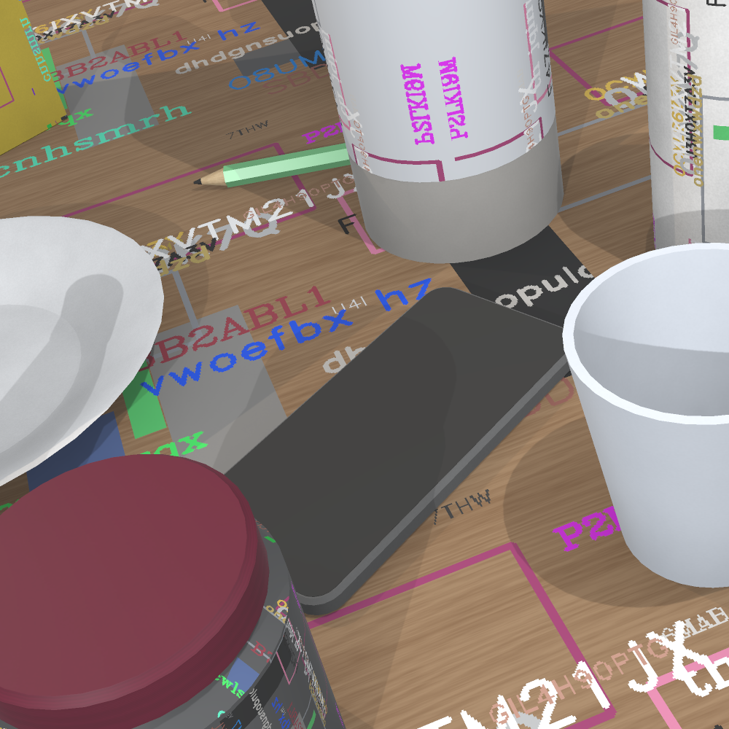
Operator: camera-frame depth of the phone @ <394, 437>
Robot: 42.1 centimetres
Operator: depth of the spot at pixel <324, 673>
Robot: 32.0 centimetres
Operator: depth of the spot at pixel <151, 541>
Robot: 28.1 centimetres
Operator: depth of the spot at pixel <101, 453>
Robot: 45.7 centimetres
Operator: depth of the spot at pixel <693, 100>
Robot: 40.2 centimetres
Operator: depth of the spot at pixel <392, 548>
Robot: 39.0 centimetres
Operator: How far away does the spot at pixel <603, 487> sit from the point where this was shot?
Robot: 39.7 centimetres
